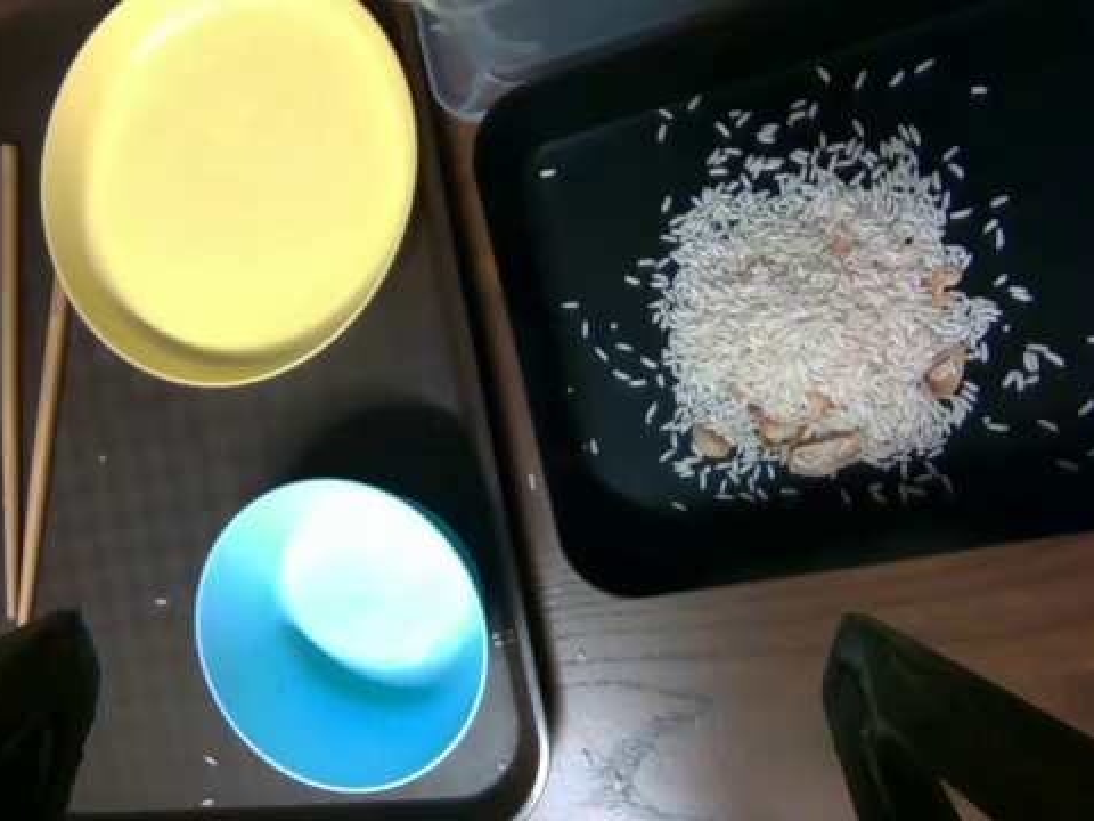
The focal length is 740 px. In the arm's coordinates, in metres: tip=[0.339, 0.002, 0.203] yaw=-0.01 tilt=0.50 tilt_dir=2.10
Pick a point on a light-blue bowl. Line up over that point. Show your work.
Light-blue bowl: at (354, 730)
Going straight down, the gripper lands at: (596, 492)
Gap right in the picture ≈ -0.097 m
Gap up in the picture ≈ -0.101 m
Picture right, in the arm's axes = (cos(yaw), sin(yaw)) = (cos(-0.01), sin(-0.01)) = (1.000, -0.010)
Picture up, in the arm's axes = (-sin(yaw), cos(yaw)) = (0.010, 1.000)
Move = gap right · picture right + gap up · picture up = -0.097 · (1.000, -0.010) + (-0.101) · (0.010, 1.000) = (-0.098, -0.100) m
New position = tip + move = (0.339, 0.002) + (-0.098, -0.100) = (0.241, -0.098) m
Distance to move = √((-0.098)² + (-0.100)²) = 0.140 m
Lined up before moving (within 0.02 m)? 0.140 ≥ 0.02, so no
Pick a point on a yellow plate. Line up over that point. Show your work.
Yellow plate: at (233, 144)
Going straight down, the gripper lands at: (596, 492)
Gap right in the picture ≈ -0.163 m
Gap up in the picture ≈ 0.153 m
Picture right, in the arm's axes = (cos(yaw), sin(yaw)) = (cos(-0.01), sin(-0.01)) = (1.000, -0.010)
Picture up, in the arm's axes = (-sin(yaw), cos(yaw)) = (0.010, 1.000)
Move = gap right · picture right + gap up · picture up = -0.163 · (1.000, -0.010) + 0.153 · (0.010, 1.000) = (-0.161, 0.155) m
New position = tip + move = (0.339, 0.002) + (-0.161, 0.155) = (0.178, 0.157) m
Distance to move = √((-0.161)² + 0.155²) = 0.223 m
Lined up before moving (within 0.02 m)? 0.223 ≥ 0.02, so no
